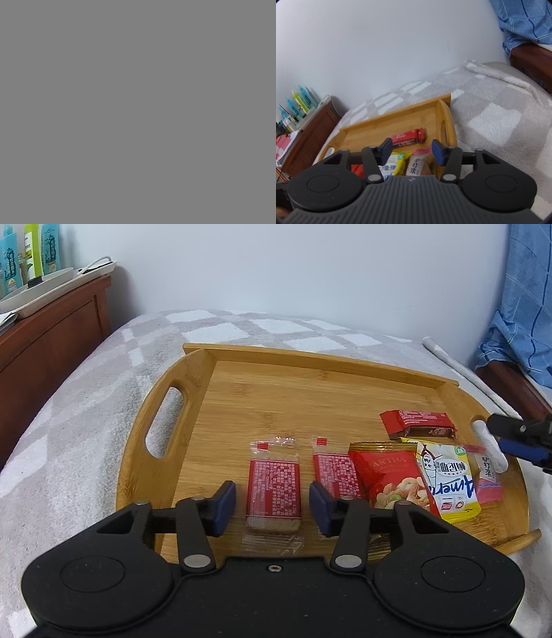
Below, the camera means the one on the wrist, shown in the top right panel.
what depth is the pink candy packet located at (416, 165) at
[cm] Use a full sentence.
Measured from the camera, the pink candy packet located at (416, 165) is 16.7 cm away.
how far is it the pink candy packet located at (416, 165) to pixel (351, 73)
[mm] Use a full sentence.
The pink candy packet located at (416, 165) and pixel (351, 73) are 596 mm apart.
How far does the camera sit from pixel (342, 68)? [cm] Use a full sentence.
The camera is separated from pixel (342, 68) by 58.1 cm.
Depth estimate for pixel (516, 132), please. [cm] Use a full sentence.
Pixel (516, 132) sits 15.9 cm from the camera.
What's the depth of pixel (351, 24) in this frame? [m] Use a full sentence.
From the lens, pixel (351, 24) is about 0.437 m away.
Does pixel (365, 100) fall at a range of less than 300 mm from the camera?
No
